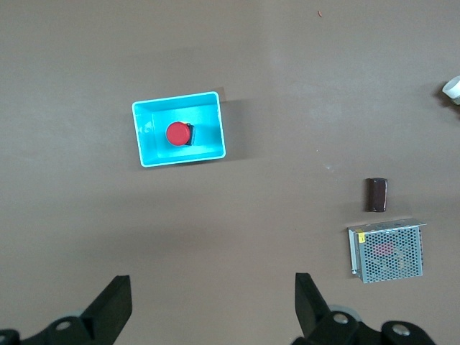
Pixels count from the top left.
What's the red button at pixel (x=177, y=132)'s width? 3.7 centimetres.
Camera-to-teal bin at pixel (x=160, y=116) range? 52.3 centimetres.
